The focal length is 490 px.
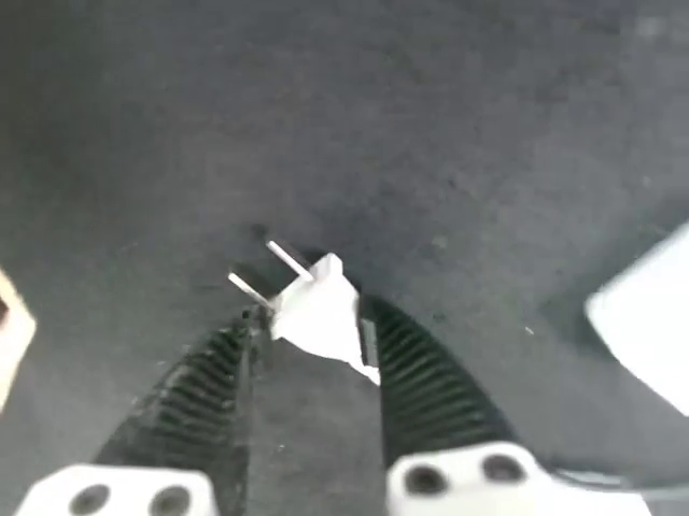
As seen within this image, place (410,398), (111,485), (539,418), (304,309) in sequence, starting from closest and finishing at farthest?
(111,485)
(410,398)
(304,309)
(539,418)

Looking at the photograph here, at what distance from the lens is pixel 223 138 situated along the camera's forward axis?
11.2 centimetres

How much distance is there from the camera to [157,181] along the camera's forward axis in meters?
0.12

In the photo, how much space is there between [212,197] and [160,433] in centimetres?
5.6

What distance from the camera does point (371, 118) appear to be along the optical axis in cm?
10.7

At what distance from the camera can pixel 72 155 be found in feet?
0.38

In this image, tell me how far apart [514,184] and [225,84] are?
0.07 metres

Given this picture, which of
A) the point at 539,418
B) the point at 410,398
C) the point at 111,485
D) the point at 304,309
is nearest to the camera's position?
the point at 111,485

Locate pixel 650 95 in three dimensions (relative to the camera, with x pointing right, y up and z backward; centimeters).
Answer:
(6.4, 3.2, -10.1)

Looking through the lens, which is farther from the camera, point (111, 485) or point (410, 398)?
point (410, 398)

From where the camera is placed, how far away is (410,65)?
0.332 feet

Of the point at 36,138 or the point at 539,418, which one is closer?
the point at 36,138

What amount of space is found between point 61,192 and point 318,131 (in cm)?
6.6

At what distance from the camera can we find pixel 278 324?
0.12 meters

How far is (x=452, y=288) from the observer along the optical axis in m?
0.13

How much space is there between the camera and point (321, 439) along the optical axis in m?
0.16

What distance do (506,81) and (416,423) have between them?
7.1cm

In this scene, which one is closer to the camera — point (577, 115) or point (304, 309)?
point (577, 115)

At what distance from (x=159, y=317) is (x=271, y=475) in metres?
0.07

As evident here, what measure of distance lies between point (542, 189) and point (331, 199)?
0.160ft

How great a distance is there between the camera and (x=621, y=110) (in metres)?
0.10

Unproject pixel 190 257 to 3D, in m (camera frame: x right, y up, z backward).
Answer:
(-0.039, -0.001, -0.128)

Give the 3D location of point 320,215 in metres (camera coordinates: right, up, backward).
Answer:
(-0.004, 0.009, -0.120)
